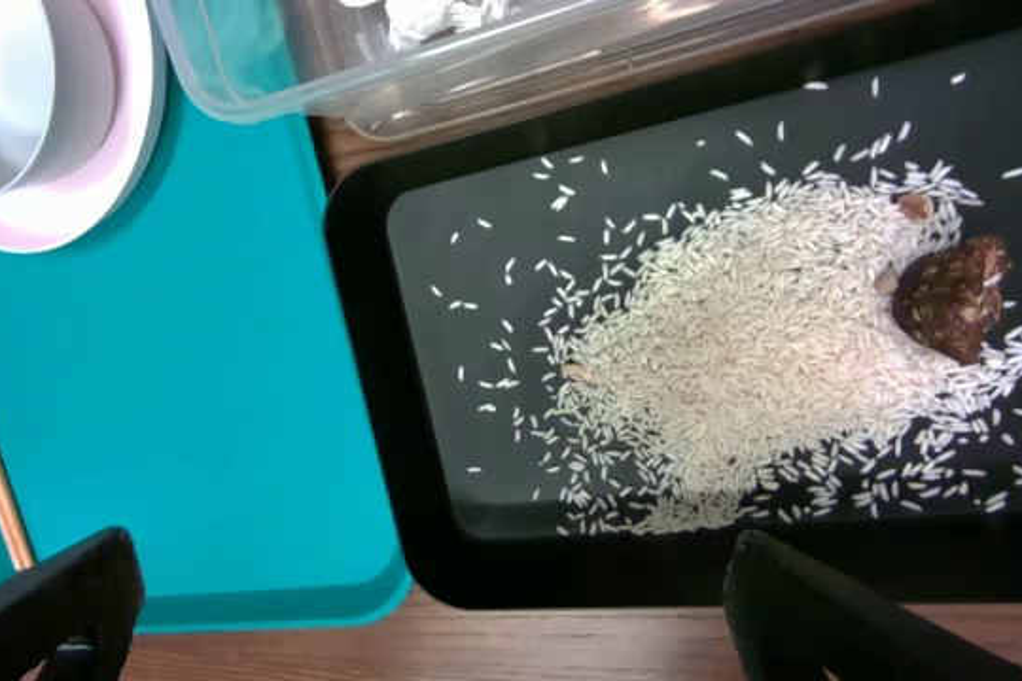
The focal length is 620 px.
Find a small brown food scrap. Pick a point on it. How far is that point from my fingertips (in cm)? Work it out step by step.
Where the fingertips would meet: pixel (428, 563), depth ≈ 9.5 cm
Small brown food scrap: pixel (951, 284), depth ≈ 19.1 cm
Ahead = object depth − fingertip depth = 19.1 − 9.5 = 9.6 cm
Right of the fingertips ≈ 16.4 cm
Down from the fingertips ≈ -5.2 cm
Straight-line distance = √(ahead² + right² + down²) = √(9.6² + 16.4² + (-5.2)²) = 19.7 cm
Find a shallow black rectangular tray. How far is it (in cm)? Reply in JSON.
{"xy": [947, 557], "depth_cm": 21.5}
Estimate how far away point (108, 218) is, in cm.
32.0
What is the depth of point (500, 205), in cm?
25.6
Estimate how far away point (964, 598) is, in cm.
19.9
